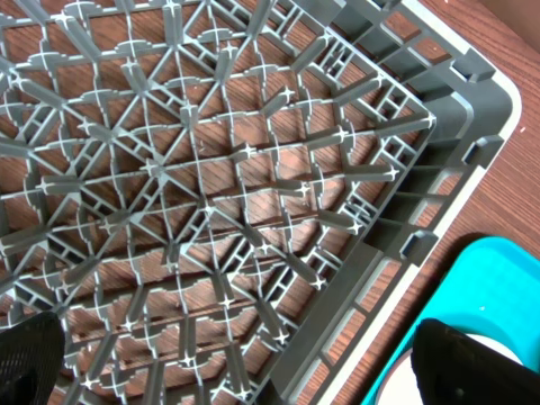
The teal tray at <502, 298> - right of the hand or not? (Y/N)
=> Y.
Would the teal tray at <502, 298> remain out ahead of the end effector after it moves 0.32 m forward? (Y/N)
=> N.
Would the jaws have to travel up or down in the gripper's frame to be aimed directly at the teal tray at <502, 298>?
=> Down.
